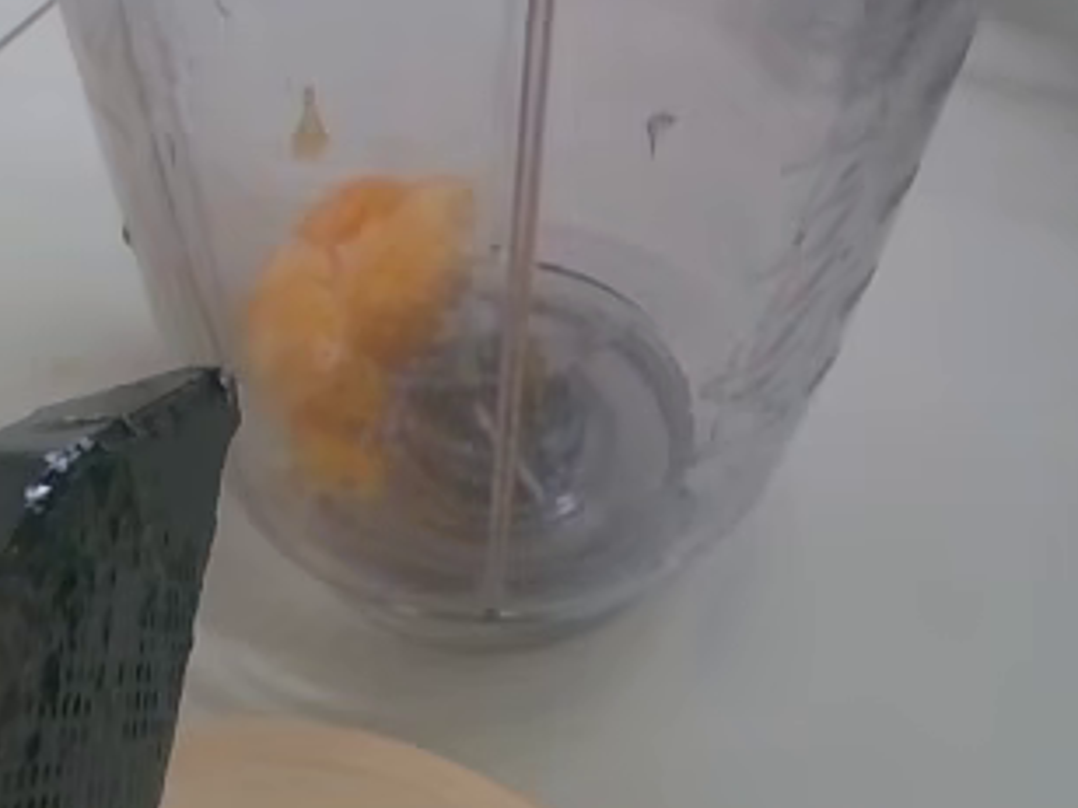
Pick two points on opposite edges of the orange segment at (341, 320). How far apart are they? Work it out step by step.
Physical size: about 2.3 cm
Endpoints: (258, 287), (426, 355)
Size in pixels = sqrt((426 - 258)^2 + (355 - 287)^2) = 181 px
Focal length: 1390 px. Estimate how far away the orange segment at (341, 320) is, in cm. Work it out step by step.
Depth = focal length * physical size / size in pixels = 1390 * 2.3 / 181 = 17.7 cm
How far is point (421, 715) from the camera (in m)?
0.217
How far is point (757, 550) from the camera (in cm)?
24.8
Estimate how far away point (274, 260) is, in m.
0.168
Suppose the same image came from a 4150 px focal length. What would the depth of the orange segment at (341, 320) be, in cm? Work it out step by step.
Depth = focal length * physical size / size in pixels = 4150 * 2.3 / 181 = 52.7 cm
